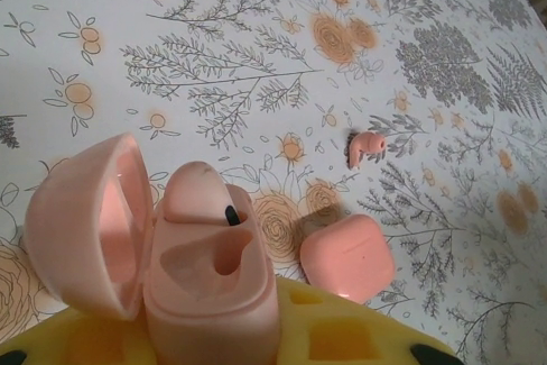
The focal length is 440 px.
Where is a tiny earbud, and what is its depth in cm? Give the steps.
Location: (364, 146)
Edges: (349, 156), (382, 135)
Size in the image = √((382 − 349)² + (156 − 135)²) = 39 px
Actual size ≈ 2.6 cm
Depth = focal length × actual size / size in the image = 440 × 2.6 / 39 = 29.3 cm
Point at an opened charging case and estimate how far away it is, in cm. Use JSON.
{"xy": [206, 317], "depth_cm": 5.7}
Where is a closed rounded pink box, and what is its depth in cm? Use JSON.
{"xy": [346, 257], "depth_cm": 23.2}
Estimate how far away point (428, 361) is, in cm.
5.8
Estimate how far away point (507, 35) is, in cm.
53.5
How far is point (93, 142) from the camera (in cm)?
21.0
